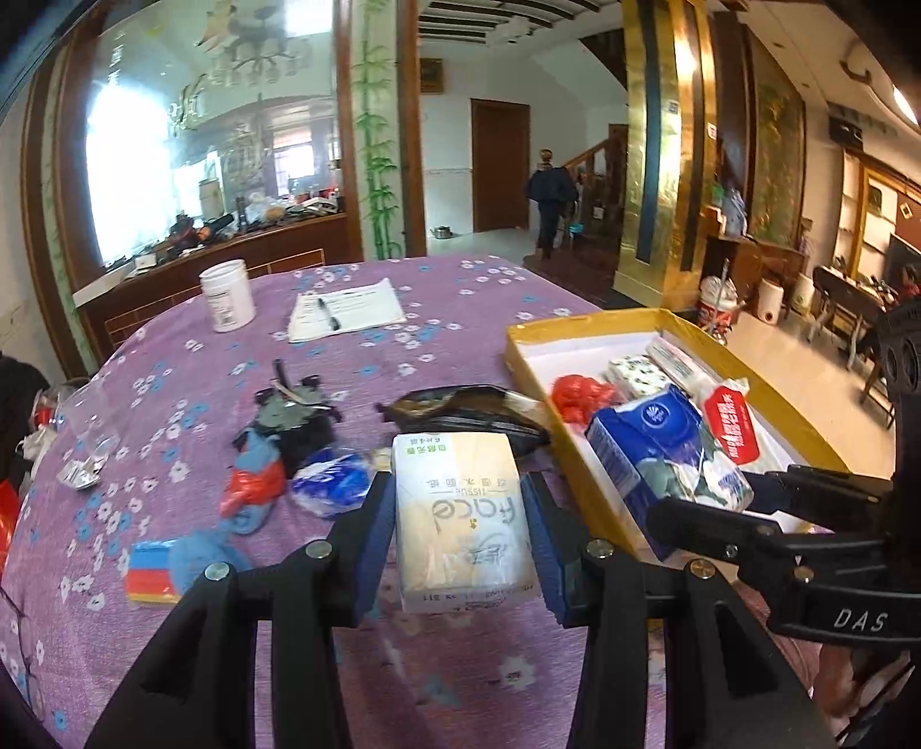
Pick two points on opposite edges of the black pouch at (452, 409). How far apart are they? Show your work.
Physical span ~ 9.8 cm
Endpoints: (396, 398), (545, 429)
Span in the image = sqrt((545 - 396)**2 + (429 - 398)**2) = 152 px
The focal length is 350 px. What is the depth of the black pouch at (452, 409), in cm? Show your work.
Distance = focal length * physical span / span in the image = 350 * 9.8 / 152 = 22.6 cm
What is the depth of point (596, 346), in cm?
39.5
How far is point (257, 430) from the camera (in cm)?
22.6
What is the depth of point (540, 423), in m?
0.220
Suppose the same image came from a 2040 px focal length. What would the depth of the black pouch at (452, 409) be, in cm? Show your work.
Distance = focal length * physical span / span in the image = 2040 * 9.8 / 152 = 131.5 cm
